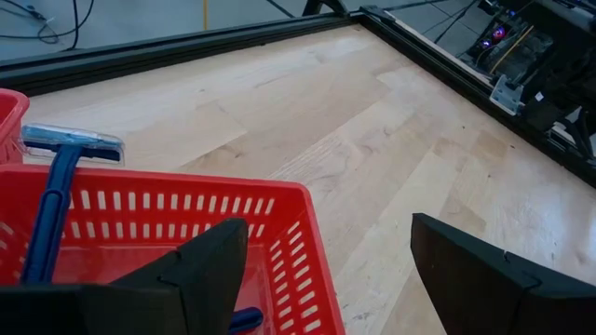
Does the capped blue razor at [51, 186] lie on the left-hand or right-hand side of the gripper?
left

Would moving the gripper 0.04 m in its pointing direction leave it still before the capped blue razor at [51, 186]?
no

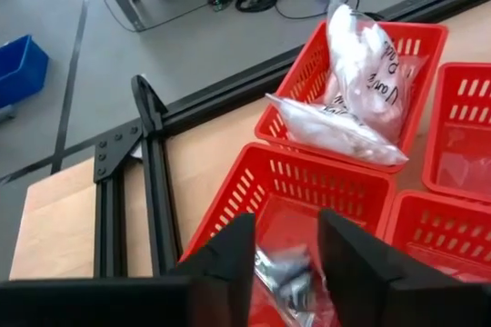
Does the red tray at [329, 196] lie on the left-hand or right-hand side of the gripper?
right

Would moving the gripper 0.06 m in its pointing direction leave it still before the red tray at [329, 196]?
yes

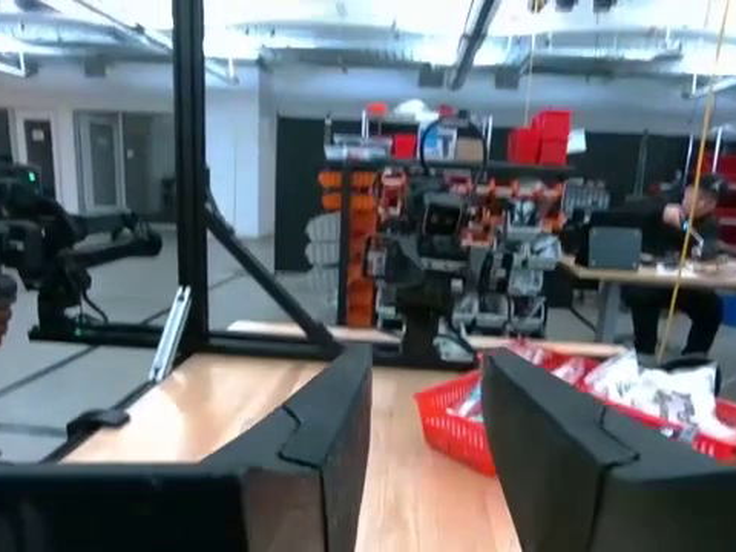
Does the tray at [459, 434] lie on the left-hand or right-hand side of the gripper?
right

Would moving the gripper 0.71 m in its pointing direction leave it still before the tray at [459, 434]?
no

